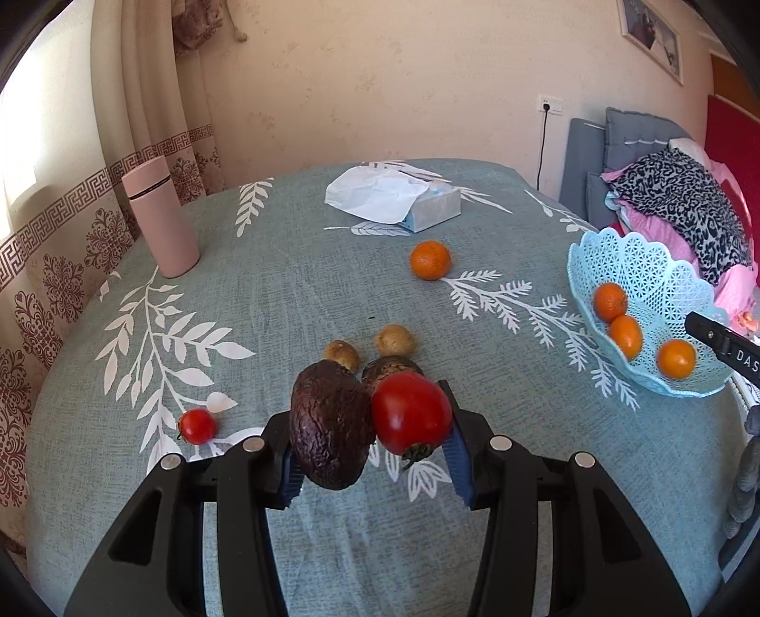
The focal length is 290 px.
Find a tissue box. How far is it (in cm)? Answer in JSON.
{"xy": [439, 204], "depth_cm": 35.0}
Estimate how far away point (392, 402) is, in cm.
8.5
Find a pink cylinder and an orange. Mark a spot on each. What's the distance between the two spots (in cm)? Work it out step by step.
Pink cylinder: at (170, 236), depth ≈ 29.8 cm
Orange: at (428, 260), depth ≈ 27.1 cm
Difference across the image ≈ 31.7 cm
Depth difference = 29.8 - 27.1 = 2.7 cm
Straight-line distance = √(difference across the image² + depth difference²) = √(31.7² + 2.7²) = 31.8 cm
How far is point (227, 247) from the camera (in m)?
0.36
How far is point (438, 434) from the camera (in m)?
0.08
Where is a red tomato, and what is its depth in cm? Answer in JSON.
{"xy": [196, 423], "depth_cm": 16.3}
